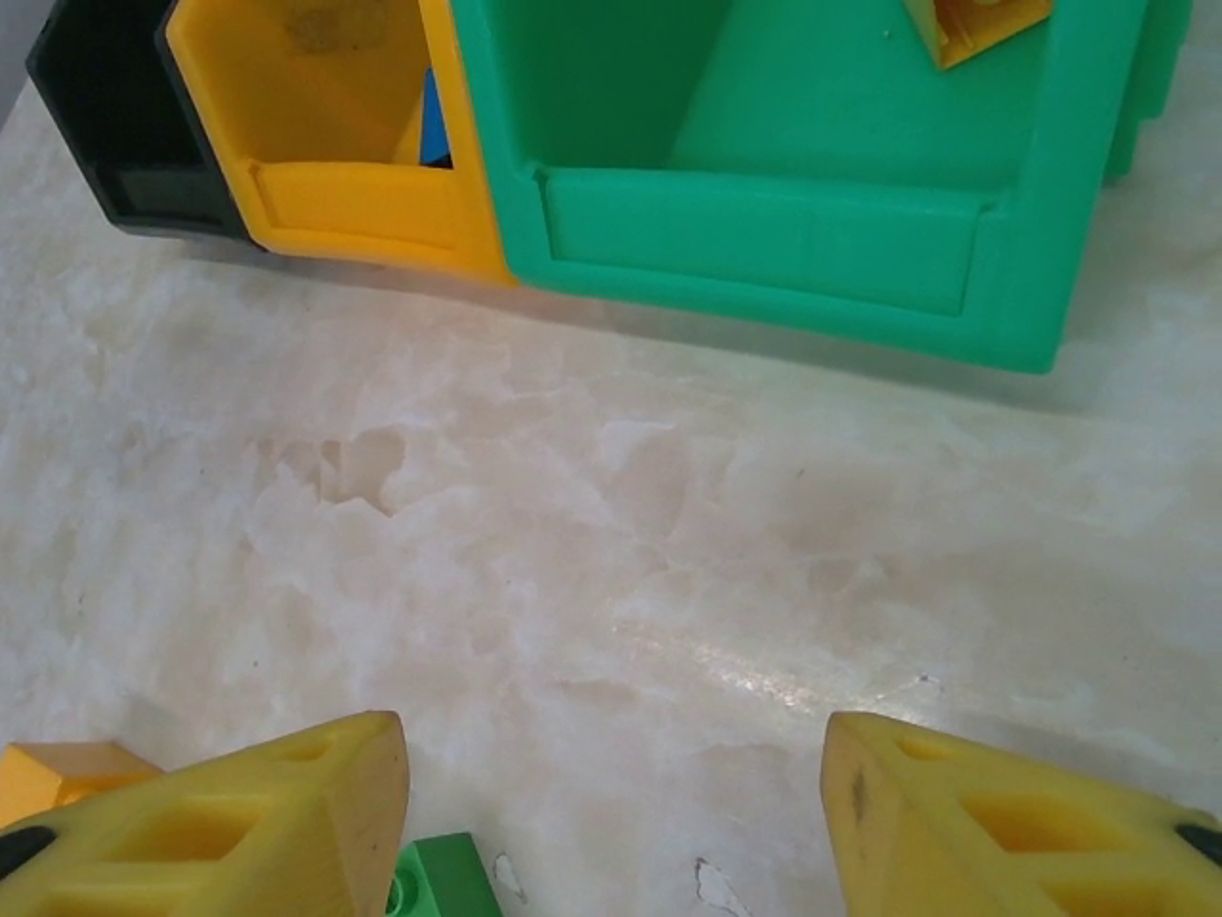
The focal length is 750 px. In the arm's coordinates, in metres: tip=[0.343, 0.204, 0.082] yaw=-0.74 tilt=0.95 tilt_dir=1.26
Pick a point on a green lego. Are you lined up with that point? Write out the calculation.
Green lego: pixel (440, 870)
Going straight down, the gripper lands at: (793, 756)
Error right in the image ~ -0.078 m
Error up in the image ~ -0.023 m
Image right, in the arm's axes = (cos(yaw), sin(yaw)) = (cos(-0.74), sin(-0.74)) = (0.738, -0.674)
Image up, in the arm's axes = (-sin(yaw), cos(yaw)) = (0.674, 0.738)
Move = error right * image right + error up * image up = -0.078 * (0.738, -0.674) + (-0.023) * (0.674, 0.738) = (-0.073, 0.036) m
New position = tip + move = (0.343, 0.204) + (-0.073, 0.036) = (0.270, 0.240) m
Length of the move = sqrt((-0.073)**2 + 0.036**2) = 0.081 m
Lined up (within 0.02 m)? 0.081 >= 0.02, so no
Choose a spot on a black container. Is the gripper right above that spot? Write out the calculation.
Black container: pixel (134, 134)
Going straight down, the gripper lands at: (793, 756)
Error right in the image ~ -0.242 m
Error up in the image ~ 0.245 m
Image right, in the arm's axes = (cos(yaw), sin(yaw)) = (cos(-0.74), sin(-0.74)) = (0.738, -0.674)
Image up, in the arm's axes = (-sin(yaw), cos(yaw)) = (0.674, 0.738)
Move = error right * image right + error up * image up = -0.242 * (0.738, -0.674) + 0.245 * (0.674, 0.738) = (-0.013, 0.344) m
New position = tip + move = (0.343, 0.204) + (-0.013, 0.344) = (0.330, 0.548) m
Length of the move = sqrt((-0.013)**2 + 0.344**2) = 0.344 m
Lined up (within 0.02 m)? 0.344 >= 0.02, so no
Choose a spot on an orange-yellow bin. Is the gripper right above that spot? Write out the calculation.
Orange-yellow bin: pixel (308, 86)
Going straight down, the gripper lands at: (793, 756)
Error right in the image ~ -0.127 m
Error up in the image ~ 0.205 m
Image right, in the arm's axes = (cos(yaw), sin(yaw)) = (cos(-0.74), sin(-0.74)) = (0.738, -0.674)
Image up, in the arm's axes = (-sin(yaw), cos(yaw)) = (0.674, 0.738)
Move = error right * image right + error up * image up = -0.127 * (0.738, -0.674) + 0.205 * (0.674, 0.738) = (0.044, 0.237) m
New position = tip + move = (0.343, 0.204) + (0.044, 0.237) = (0.387, 0.441) m
Length of the move = sqrt(0.044**2 + 0.237**2) = 0.241 m
Lined up (within 0.02 m)? 0.241 >= 0.02, so no
